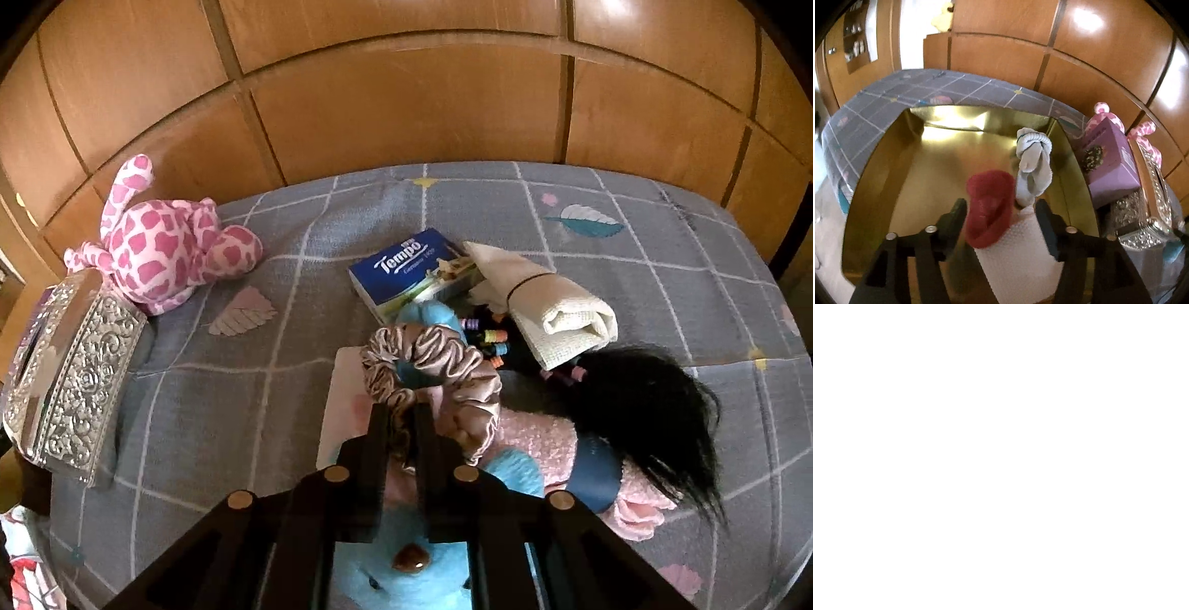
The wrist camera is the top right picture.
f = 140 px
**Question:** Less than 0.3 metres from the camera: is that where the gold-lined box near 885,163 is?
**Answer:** yes

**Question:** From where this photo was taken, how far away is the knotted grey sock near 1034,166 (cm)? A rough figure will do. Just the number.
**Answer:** 17

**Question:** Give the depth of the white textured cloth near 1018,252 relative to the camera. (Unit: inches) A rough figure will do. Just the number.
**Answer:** 5

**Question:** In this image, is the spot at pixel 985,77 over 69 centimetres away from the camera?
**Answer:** no

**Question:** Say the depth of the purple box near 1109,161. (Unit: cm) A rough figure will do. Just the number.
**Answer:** 14

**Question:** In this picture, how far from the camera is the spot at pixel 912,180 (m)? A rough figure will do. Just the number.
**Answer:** 0.18

